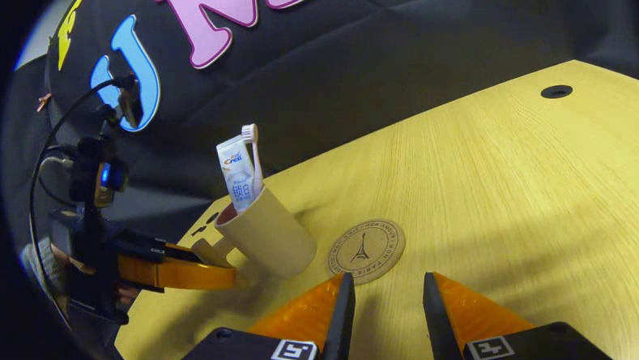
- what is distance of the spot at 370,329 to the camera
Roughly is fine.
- 17 centimetres.
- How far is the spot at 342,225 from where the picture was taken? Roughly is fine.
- 32 centimetres.
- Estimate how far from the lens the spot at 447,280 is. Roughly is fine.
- 12 centimetres.
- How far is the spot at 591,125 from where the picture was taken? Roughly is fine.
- 16 centimetres.
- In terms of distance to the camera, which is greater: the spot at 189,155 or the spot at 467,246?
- The spot at 189,155.
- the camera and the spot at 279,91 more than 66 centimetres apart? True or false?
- False.
